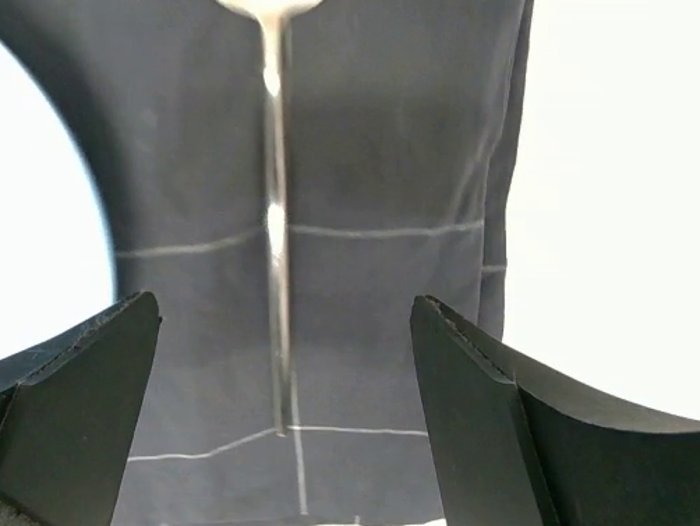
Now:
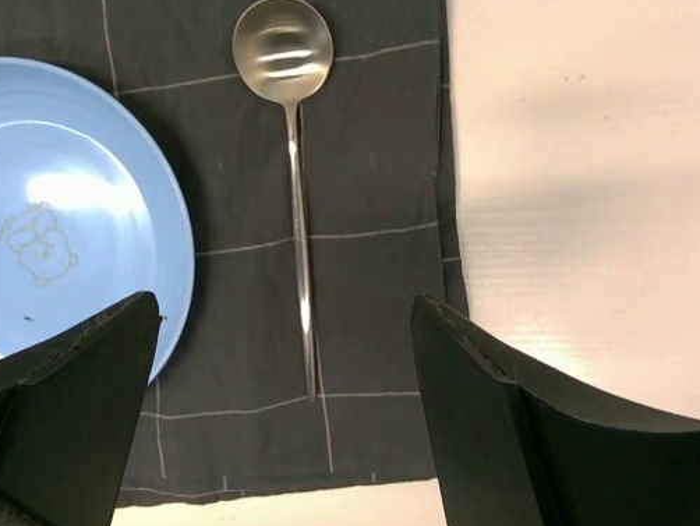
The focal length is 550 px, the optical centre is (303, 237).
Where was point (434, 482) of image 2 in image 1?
[427, 515]
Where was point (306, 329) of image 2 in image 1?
[278, 352]
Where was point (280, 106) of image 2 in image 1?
[255, 23]
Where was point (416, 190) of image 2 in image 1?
[461, 172]
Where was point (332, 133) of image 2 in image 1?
[339, 73]
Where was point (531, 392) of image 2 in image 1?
on the gripper
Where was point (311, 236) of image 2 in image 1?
[295, 228]
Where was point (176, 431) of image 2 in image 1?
hidden
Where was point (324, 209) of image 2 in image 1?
[316, 192]
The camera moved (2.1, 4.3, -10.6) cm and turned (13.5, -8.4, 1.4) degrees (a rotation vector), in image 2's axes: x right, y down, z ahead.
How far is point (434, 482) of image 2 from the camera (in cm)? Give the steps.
Same point in image 1: (427, 515)
Lens distortion: small
Corrected for the turn = (427, 515) rotated by (-13.5, 8.4, -1.4) degrees = (557, 720)
Shift in y = 720 - 482 = 238 px
Pixels from centre = 720 - 237 = 483 px
Depth = (focal length * move down - pixels from centre * move ahead) / shift = (550 * 4.3 - 483 * (-10.6)) / 238 = (2365 - (-5119.8)) / 238 = 7484.8 / 238 = 31.4 cm
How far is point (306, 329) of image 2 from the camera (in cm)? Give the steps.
Same point in image 1: (278, 352)
Lens distortion: small
Corrected for the turn = (278, 352) rotated by (-13.5, 8.4, -1.4) degrees = (365, 498)
Shift in y = 498 - 329 = 169 px
Pixels from centre = 498 - 237 = 261 px
Depth = (focal length * move down - pixels from centre * move ahead) / shift = (550 * 4.3 - 261 * (-10.6)) / 169 = (2365 - (-2766.6)) / 169 = 5131.6 / 169 = 30.4 cm
